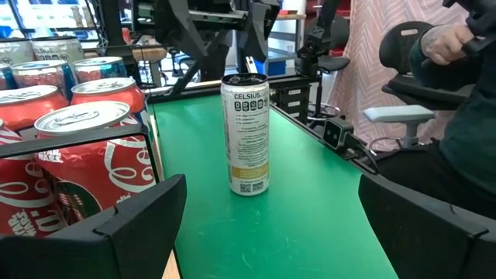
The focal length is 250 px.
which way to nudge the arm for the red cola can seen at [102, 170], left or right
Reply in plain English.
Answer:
Left, judging by the image.
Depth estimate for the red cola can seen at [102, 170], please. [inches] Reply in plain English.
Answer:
4.5 in, roughly.
